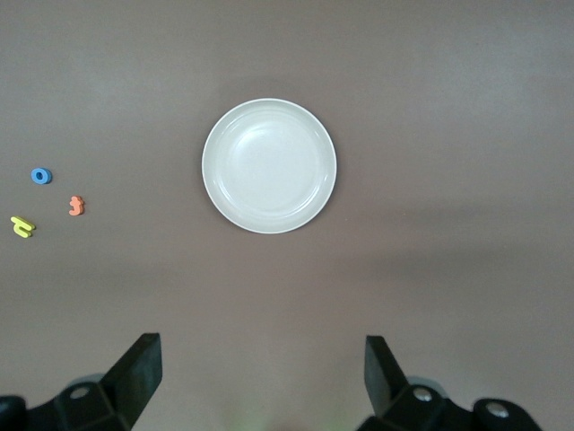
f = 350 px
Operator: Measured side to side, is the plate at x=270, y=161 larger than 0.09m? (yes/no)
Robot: yes
